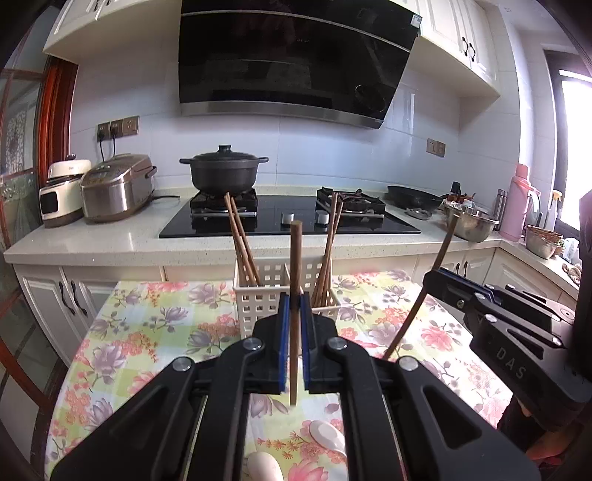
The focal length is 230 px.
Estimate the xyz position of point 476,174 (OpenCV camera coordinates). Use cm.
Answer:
(114.4, -43.7, 106.3)

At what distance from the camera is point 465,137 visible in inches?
42.36

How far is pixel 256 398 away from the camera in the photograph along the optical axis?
10.33 inches

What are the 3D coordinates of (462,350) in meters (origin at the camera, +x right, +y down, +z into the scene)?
(0.339, 0.217, 0.332)

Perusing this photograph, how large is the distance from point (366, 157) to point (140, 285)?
111.2cm

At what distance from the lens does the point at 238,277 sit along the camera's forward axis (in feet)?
1.02

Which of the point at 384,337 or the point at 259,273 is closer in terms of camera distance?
the point at 259,273

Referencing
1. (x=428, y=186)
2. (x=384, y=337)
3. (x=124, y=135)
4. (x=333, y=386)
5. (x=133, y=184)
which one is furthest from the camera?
(x=428, y=186)

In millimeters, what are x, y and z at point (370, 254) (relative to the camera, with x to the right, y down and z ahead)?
(195, 27, 571)

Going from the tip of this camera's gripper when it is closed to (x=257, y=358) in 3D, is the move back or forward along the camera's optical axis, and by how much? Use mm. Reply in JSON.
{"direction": "back", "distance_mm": 59}

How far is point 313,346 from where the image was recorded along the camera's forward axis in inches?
3.04

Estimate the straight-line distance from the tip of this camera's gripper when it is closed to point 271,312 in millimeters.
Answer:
173

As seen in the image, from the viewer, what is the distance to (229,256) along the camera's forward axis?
1.597 ft

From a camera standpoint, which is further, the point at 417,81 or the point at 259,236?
the point at 417,81

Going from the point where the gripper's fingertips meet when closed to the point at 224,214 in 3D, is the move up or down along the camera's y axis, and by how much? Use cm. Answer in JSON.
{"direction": "up", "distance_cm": 12.2}

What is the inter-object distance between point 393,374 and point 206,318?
1.355ft

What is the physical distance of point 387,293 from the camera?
0.53 meters

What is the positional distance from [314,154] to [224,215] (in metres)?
0.58

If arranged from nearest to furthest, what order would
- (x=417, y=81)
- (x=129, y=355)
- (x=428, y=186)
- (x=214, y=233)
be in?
(x=129, y=355) < (x=214, y=233) < (x=417, y=81) < (x=428, y=186)

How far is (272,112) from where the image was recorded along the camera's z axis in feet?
2.70

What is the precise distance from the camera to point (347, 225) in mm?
680

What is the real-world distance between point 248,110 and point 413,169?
3.141ft

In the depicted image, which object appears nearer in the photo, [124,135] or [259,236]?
[259,236]

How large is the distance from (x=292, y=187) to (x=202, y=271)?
2.196 ft

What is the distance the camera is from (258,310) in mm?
286

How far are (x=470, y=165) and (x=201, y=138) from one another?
1.56m

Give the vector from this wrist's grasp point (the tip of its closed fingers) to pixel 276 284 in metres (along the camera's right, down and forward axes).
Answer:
(-0.030, 0.031, 0.233)
